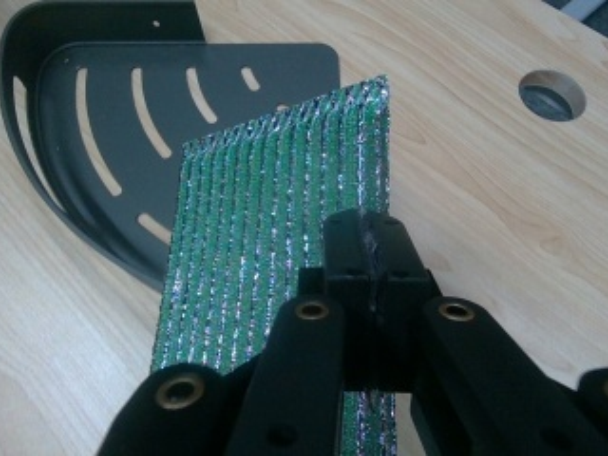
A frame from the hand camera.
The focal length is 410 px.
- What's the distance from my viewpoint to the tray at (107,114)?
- The estimated depth of the tray at (107,114) from the camera is 293 mm.
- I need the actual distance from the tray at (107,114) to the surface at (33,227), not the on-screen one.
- Going straight from the tray at (107,114) to the surface at (33,227) covers 90 mm.
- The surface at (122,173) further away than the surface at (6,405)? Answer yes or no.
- yes
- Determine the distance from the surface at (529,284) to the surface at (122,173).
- Measured point to point, the surface at (529,284) and the surface at (122,173) are 265 mm apart.
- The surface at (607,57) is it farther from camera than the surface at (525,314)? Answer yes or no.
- yes
